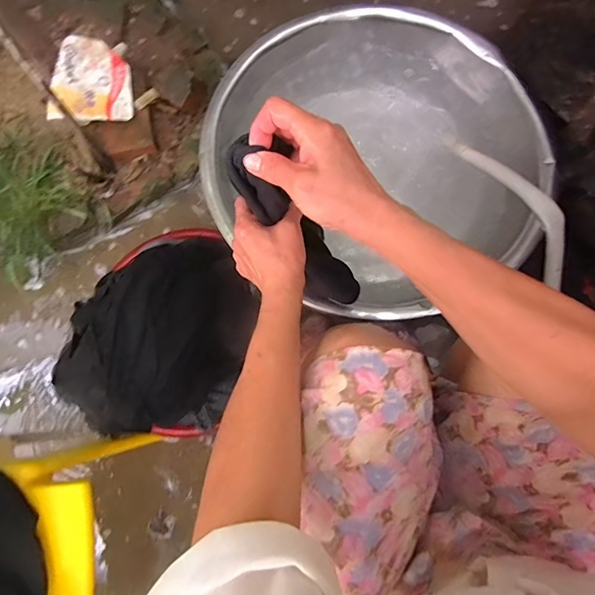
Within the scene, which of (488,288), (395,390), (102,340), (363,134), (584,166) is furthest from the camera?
(363,134)

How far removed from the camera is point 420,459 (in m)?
0.374

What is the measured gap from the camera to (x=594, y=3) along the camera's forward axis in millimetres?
537

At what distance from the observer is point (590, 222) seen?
0.693 meters

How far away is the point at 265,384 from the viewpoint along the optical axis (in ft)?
1.154

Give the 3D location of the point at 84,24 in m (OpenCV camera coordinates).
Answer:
(-0.493, -0.636, 0.890)

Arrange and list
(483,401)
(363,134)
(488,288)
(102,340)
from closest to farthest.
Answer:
1. (488,288)
2. (483,401)
3. (102,340)
4. (363,134)

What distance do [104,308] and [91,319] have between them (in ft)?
0.079

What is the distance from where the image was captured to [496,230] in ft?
2.528

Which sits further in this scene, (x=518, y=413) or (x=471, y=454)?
(x=471, y=454)

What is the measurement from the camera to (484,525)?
1.262 feet

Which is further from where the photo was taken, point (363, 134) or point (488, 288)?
point (363, 134)

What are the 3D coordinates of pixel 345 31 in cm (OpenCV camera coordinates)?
(10.1, -56.2, 79.5)

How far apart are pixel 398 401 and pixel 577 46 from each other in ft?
2.073

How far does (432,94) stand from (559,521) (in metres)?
0.779

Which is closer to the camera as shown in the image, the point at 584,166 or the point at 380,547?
the point at 380,547

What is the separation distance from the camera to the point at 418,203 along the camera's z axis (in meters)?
0.824

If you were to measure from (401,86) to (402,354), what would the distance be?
69.4 centimetres

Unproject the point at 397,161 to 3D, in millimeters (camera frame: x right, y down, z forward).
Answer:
(211, -288, 823)

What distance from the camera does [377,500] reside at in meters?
0.361

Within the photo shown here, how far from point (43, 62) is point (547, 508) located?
1.052 meters

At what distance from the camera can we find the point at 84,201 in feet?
2.780

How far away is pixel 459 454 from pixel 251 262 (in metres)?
0.290
